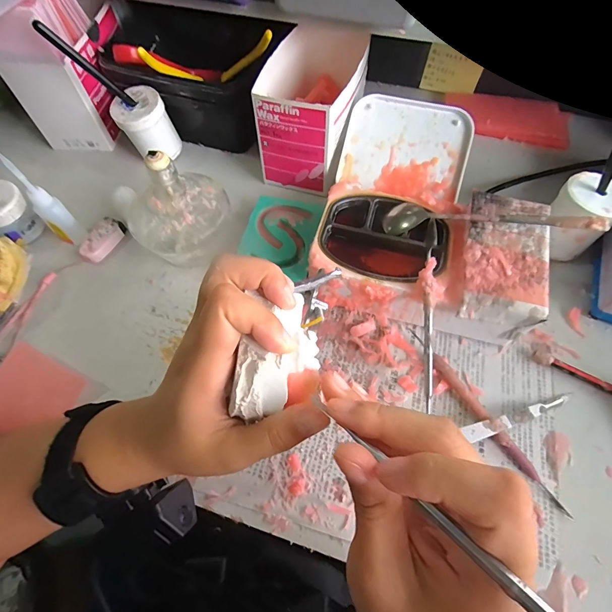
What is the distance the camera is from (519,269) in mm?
281

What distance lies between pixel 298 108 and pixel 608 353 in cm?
36.5

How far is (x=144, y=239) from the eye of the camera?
313 millimetres

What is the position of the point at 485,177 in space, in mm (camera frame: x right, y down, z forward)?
(223, -160, 433)

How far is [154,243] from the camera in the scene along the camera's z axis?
311 millimetres

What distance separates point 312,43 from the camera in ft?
1.382

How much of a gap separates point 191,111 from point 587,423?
20.32 inches

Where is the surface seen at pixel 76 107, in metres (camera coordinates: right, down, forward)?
(-0.269, -0.233, 0.409)

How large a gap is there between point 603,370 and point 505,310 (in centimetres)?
12.3

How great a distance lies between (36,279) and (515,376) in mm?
461

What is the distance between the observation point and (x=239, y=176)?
44.0cm

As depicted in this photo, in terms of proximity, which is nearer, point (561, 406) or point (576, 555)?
point (576, 555)

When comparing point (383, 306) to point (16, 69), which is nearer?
point (383, 306)

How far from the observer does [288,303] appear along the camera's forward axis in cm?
18.2

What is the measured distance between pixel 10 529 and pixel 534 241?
1.406ft

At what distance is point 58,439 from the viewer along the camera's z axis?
21.2cm

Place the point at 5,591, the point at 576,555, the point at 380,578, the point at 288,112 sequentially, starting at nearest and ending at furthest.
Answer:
the point at 380,578 < the point at 576,555 < the point at 288,112 < the point at 5,591

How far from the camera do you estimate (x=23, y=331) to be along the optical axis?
31.4 centimetres

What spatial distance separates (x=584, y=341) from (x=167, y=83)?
0.510 meters

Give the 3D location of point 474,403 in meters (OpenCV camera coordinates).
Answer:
(0.136, 0.078, 0.282)

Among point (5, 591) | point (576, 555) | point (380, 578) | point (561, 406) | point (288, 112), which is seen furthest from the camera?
point (5, 591)

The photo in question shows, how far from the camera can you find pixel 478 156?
0.451 meters

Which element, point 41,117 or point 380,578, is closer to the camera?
point 380,578
